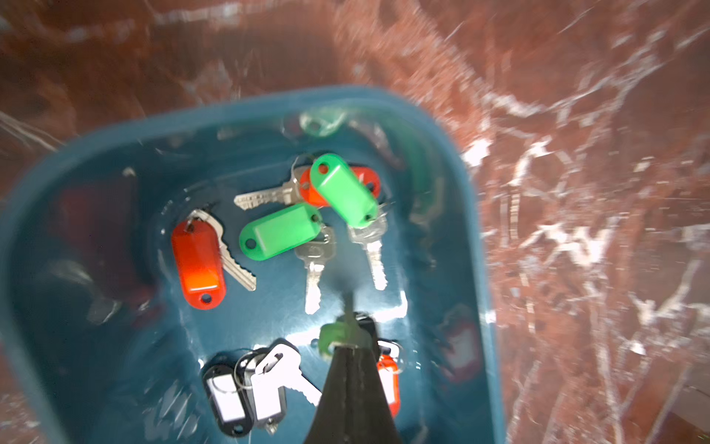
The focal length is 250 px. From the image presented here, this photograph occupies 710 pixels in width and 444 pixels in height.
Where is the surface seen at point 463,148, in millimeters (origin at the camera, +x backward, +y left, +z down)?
(-170, -75, -46)

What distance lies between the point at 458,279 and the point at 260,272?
0.110 meters

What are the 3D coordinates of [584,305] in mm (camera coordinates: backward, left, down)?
(-212, -197, 67)

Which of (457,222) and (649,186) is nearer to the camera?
(457,222)

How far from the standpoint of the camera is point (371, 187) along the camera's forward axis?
15.5 cm

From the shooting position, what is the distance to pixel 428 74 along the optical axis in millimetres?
158

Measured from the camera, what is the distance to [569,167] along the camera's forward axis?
0.624 feet

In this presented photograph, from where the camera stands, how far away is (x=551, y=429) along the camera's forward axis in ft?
0.730

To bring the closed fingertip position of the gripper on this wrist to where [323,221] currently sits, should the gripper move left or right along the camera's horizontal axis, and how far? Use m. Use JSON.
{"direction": "left", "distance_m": 0.019}

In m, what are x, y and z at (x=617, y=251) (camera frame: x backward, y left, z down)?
(-0.212, -0.226, 0.025)

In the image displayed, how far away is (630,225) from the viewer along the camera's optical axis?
0.211m

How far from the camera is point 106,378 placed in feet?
0.325

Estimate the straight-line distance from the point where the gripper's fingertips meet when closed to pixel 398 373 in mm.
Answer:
99

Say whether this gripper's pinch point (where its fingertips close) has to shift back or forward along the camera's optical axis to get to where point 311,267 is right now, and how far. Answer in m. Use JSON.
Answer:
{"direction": "forward", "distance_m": 0.059}

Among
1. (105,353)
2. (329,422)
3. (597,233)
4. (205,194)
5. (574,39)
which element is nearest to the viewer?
(329,422)

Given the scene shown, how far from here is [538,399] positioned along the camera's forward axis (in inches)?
8.44

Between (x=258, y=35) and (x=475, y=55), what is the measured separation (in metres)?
0.134

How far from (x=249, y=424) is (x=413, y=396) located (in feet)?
0.367

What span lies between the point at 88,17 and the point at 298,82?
100 millimetres

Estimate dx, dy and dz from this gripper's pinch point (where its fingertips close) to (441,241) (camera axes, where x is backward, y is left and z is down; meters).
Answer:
(-0.029, -0.044, -0.041)

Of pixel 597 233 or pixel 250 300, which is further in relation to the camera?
pixel 597 233

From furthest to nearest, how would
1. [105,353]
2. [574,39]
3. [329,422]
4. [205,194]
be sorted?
[574,39]
[205,194]
[105,353]
[329,422]

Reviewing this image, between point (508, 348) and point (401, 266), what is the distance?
120 millimetres

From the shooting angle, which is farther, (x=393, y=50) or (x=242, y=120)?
(x=393, y=50)

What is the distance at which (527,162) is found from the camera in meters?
0.181

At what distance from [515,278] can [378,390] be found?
17.0 cm

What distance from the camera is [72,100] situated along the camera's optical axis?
12.2 centimetres
